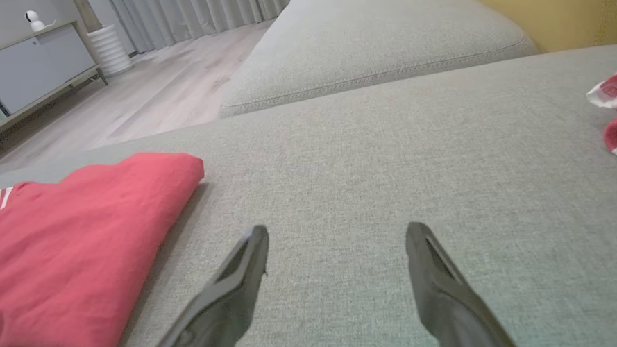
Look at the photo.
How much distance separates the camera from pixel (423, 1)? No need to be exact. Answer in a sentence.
Its depth is about 29 inches.
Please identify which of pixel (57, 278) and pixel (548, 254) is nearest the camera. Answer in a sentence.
Pixel (548, 254) is in front.
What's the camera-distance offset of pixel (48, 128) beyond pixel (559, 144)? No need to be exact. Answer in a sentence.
Pixel (48, 128) sits 79 inches further back.
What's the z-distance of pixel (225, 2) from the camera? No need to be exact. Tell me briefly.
137 inches from the camera.
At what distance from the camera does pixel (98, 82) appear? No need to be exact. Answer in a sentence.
It's roughly 119 inches from the lens.
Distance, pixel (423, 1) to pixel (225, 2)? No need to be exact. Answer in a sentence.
It comes to 125 inches.
